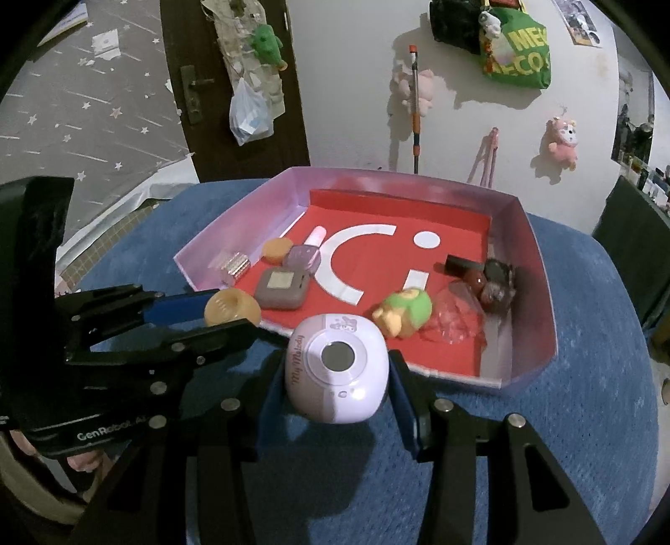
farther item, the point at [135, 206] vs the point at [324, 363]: the point at [135, 206]
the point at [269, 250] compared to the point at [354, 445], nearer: the point at [354, 445]
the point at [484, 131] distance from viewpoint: 90 cm
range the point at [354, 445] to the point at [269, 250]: 22 cm
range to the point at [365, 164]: 135 cm
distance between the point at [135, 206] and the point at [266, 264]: 66 cm
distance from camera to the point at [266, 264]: 29 cm
